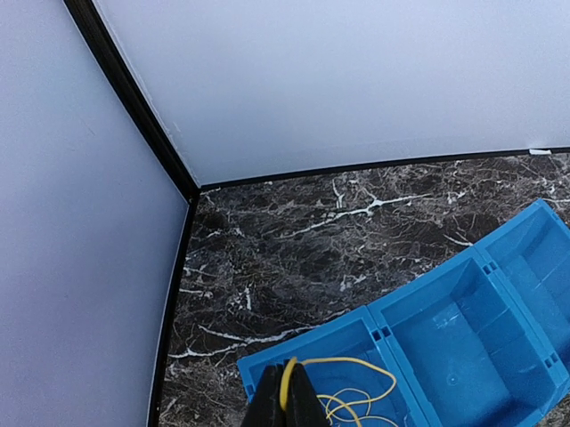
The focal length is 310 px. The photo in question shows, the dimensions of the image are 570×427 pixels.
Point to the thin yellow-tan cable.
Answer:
(342, 359)

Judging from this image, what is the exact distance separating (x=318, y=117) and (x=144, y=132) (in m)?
0.322

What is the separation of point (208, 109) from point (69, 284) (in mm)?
366

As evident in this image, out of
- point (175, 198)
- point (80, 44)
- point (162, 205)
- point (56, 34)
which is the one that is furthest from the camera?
point (175, 198)

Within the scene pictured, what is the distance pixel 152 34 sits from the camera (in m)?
0.391

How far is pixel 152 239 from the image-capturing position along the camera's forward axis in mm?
536

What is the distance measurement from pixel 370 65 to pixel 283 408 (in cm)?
48.5

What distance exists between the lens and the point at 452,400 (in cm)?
30.1

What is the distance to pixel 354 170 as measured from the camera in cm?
60.1

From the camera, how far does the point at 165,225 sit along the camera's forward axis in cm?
58.3

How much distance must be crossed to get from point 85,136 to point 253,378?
0.396m

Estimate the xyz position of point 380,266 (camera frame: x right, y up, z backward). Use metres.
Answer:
(0.159, -0.080, -0.449)

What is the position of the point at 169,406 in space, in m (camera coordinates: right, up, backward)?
(-0.164, -0.292, -0.382)

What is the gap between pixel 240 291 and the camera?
48.0 centimetres

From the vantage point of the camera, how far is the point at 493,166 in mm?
501

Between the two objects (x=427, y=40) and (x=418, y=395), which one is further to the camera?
(x=427, y=40)

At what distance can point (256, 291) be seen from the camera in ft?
1.555

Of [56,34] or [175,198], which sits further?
[175,198]
